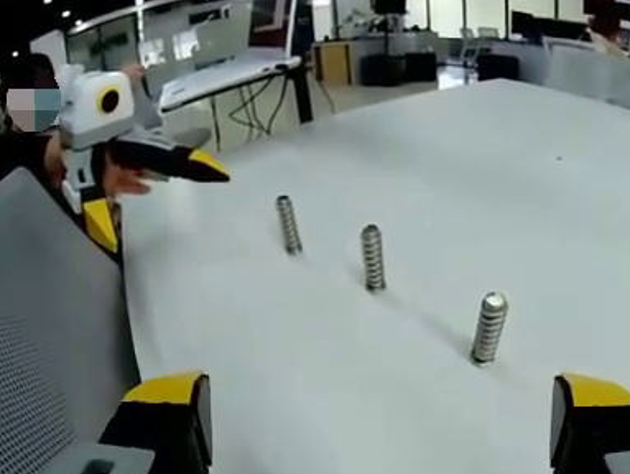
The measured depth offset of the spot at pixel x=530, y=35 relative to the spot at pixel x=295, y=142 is 316.3 cm.
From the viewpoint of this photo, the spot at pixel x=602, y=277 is 22.9 cm away.
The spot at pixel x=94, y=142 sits 27.8 cm from the camera.
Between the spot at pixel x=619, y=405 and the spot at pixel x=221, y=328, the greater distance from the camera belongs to the spot at pixel x=221, y=328.
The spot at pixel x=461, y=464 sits 14.9 cm from the camera.
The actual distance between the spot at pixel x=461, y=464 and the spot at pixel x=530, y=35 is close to 568.9 cm.
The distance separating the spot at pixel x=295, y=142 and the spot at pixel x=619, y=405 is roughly 63.8 cm.
